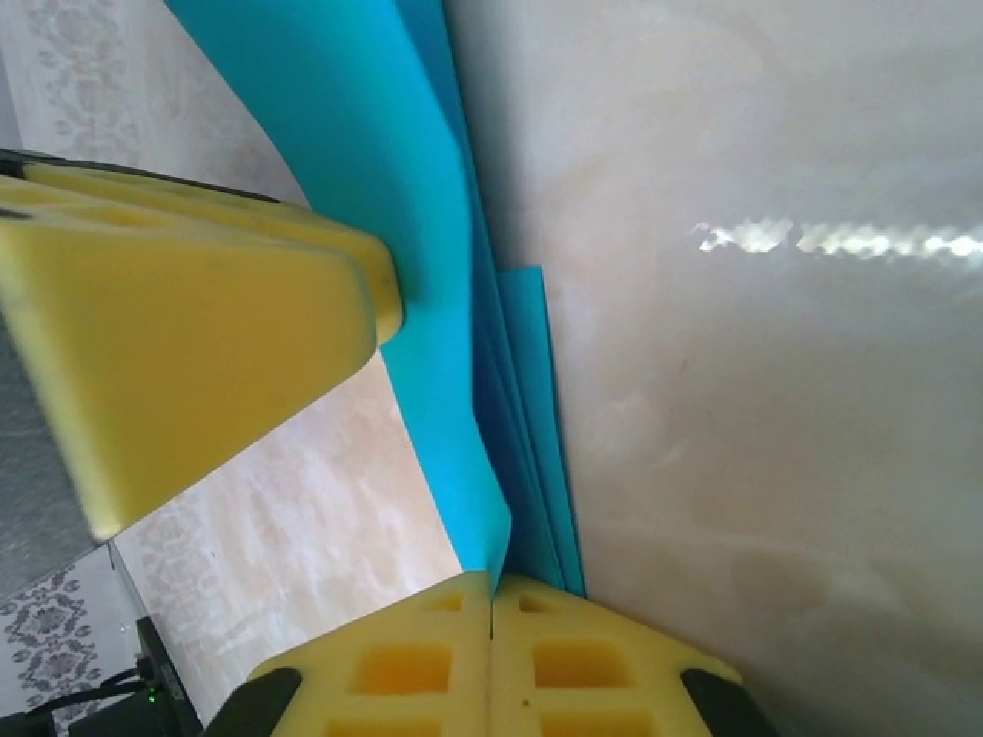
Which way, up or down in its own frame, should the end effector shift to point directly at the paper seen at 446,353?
up
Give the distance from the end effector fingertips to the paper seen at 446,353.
approx. 4.0 cm
